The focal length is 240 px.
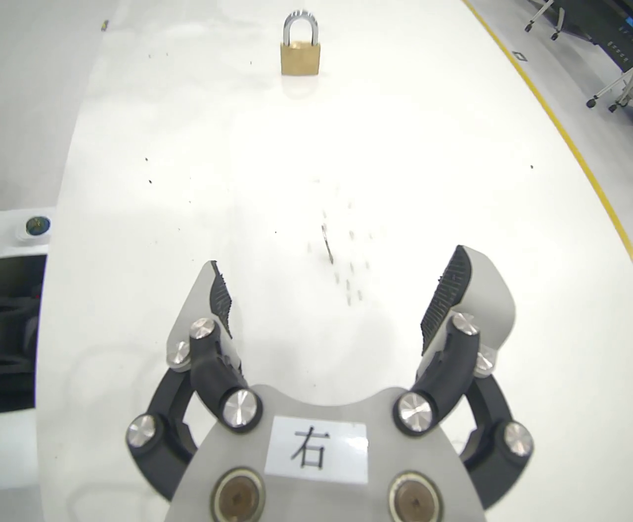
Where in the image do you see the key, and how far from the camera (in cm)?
(327, 245), 20.0 cm

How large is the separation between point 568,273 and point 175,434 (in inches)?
12.63

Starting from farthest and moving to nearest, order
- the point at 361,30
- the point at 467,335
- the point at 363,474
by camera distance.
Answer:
the point at 361,30, the point at 467,335, the point at 363,474

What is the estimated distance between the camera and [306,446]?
0.050 m

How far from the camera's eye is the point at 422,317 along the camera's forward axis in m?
0.185

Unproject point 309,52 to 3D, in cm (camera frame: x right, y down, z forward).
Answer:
(-1.1, -21.8, 25.5)

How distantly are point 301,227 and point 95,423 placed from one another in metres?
0.203

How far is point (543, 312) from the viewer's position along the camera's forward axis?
0.196 m

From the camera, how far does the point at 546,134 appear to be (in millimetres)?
296

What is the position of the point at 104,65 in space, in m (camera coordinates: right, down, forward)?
(-0.271, -0.230, 0.266)

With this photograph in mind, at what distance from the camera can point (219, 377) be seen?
0.066 m

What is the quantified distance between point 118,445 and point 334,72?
16.03 inches

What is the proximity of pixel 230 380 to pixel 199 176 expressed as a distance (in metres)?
0.201

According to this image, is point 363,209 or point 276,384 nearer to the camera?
point 276,384

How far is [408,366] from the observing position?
0.171m

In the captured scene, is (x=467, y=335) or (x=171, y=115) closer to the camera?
(x=467, y=335)

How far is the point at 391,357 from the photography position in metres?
0.172

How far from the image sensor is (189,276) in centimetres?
18.1
